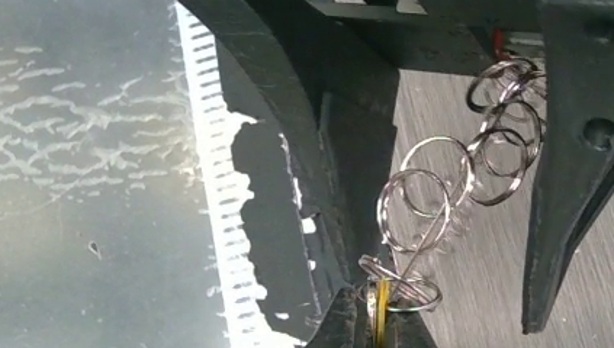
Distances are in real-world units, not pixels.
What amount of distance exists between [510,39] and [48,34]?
49.1 centimetres

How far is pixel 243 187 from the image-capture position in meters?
0.491

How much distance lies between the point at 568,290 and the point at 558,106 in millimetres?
324

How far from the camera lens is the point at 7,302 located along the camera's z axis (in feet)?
1.682

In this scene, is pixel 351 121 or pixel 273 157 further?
pixel 273 157

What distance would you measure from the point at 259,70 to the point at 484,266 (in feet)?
1.027

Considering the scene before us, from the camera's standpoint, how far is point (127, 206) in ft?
1.673

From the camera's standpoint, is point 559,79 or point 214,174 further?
point 214,174

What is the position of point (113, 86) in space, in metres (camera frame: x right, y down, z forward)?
(-0.154, -0.070, 0.541)

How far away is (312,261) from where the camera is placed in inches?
18.26

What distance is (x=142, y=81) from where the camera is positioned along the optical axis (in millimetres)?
536

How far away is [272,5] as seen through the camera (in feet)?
0.502

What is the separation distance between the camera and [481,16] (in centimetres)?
15.5

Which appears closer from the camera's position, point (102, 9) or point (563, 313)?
point (563, 313)

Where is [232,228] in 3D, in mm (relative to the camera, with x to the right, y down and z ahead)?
(-54, 42, 485)

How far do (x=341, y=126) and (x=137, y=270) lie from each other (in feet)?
1.144

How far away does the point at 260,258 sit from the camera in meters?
0.473

